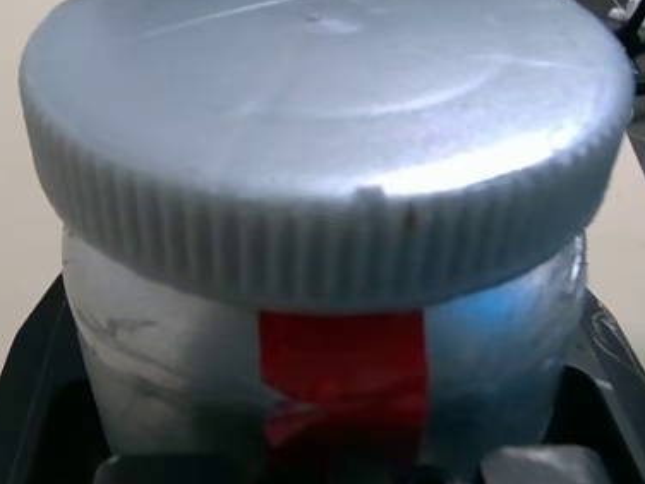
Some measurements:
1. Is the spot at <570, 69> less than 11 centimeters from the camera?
yes
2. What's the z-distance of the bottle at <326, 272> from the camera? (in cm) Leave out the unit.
5.4
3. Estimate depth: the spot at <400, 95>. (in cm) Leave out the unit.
6.1
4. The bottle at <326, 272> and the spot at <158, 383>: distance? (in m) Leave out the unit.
0.024
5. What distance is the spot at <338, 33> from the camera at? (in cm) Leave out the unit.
7.0
